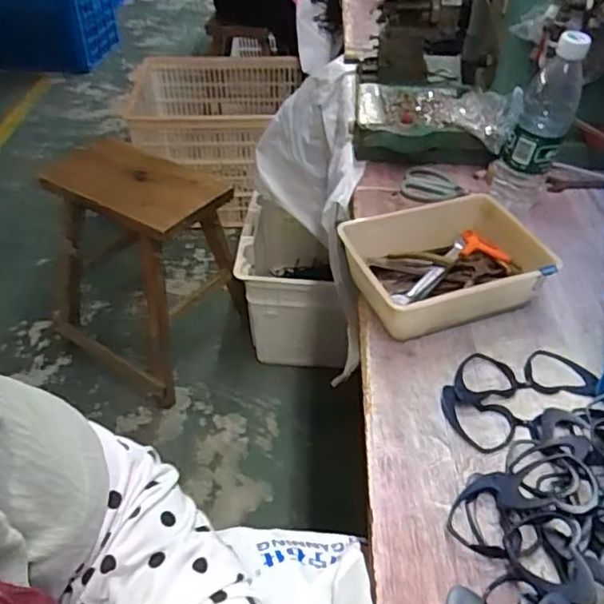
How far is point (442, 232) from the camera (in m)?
0.639
